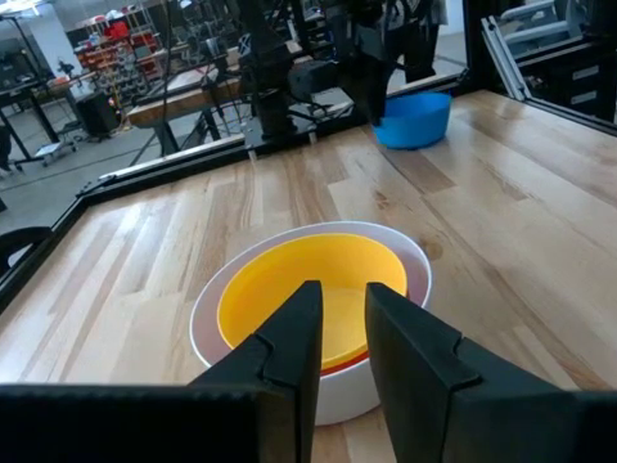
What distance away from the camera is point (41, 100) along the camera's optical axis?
3.587 metres

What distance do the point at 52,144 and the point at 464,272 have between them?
13.914 ft

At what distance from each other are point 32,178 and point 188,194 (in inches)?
143.84

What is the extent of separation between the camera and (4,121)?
348.5 centimetres

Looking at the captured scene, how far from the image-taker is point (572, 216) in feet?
1.151

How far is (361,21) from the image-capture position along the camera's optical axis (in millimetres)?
489

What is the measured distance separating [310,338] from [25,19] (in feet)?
14.310

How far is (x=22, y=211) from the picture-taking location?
2.793 meters

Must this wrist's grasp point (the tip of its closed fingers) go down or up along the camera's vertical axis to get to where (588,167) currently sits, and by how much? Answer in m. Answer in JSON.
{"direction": "up", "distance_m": 0.083}

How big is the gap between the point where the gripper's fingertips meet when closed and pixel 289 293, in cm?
21.0

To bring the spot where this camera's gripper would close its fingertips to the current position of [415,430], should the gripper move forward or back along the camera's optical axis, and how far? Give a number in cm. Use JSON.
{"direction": "back", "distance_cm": 3.8}

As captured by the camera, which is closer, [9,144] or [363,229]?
[363,229]

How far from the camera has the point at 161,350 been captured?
0.341 m

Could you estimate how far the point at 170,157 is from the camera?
2.516 feet

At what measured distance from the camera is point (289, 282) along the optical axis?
0.316 metres

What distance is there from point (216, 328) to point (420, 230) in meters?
0.212

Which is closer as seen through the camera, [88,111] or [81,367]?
[81,367]

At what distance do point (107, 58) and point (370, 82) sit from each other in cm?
365.2

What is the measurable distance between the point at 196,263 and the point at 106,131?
3.753 meters

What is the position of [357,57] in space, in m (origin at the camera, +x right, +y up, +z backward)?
(0.060, 0.211, -0.505)

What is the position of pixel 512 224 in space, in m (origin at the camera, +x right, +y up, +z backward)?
(0.179, 0.006, -0.364)

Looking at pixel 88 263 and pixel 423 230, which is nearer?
pixel 423 230

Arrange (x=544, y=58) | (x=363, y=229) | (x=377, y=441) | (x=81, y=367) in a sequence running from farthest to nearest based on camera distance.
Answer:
(x=544, y=58), (x=81, y=367), (x=363, y=229), (x=377, y=441)

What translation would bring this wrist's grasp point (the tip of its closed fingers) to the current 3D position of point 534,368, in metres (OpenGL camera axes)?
(0.122, -0.059, -0.131)

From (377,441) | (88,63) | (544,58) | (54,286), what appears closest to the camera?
(377,441)

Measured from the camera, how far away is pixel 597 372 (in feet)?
0.748

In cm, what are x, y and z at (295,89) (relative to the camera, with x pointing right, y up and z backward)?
(-1.7, 17.3, -51.0)
